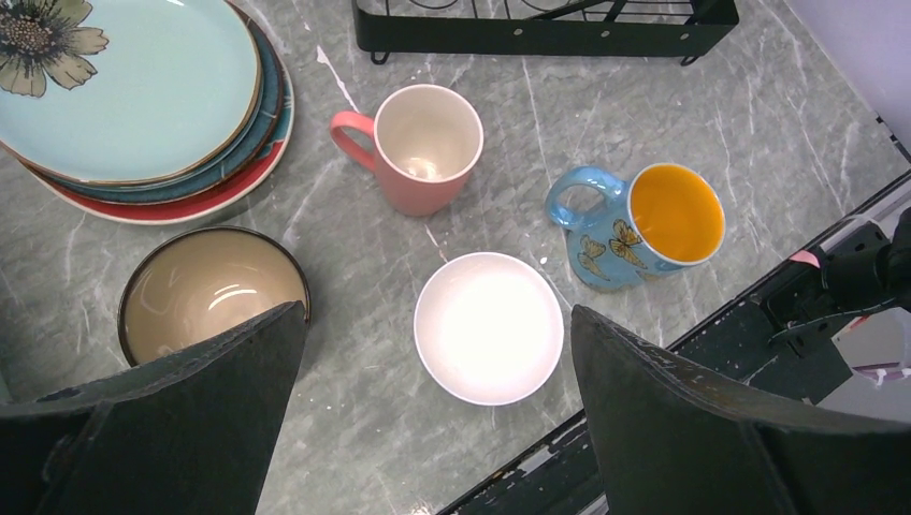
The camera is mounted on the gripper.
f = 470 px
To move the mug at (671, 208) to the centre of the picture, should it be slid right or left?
left
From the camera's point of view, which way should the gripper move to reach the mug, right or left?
right
